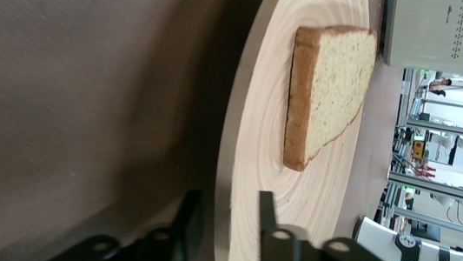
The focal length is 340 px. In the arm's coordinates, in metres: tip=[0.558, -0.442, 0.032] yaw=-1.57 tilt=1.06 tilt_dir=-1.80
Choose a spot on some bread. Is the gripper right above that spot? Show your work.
Bread: pixel (326, 93)
Spot straight below the gripper: (230, 223)
Error right in the picture ≈ 0.153 m
Error up in the picture ≈ 0.027 m
Picture right, in the arm's axes = (cos(yaw), sin(yaw)) = (cos(-1.57), sin(-1.57)) = (0.001, -1.000)
Picture up, in the arm's axes = (-sin(yaw), cos(yaw)) = (1.000, 0.001)
Move = error right × picture right + error up × picture up = 0.153 × (0.001, -1.000) + 0.027 × (1.000, 0.001) = (0.027, -0.153) m
Goal = tip + move = (0.558, -0.442) + (0.027, -0.153) = (0.585, -0.595) m
Length of the move = √(0.027² + (-0.153)²) = 0.155 m
Lined up (within 0.02 m)? 0.155 ≥ 0.02, so no
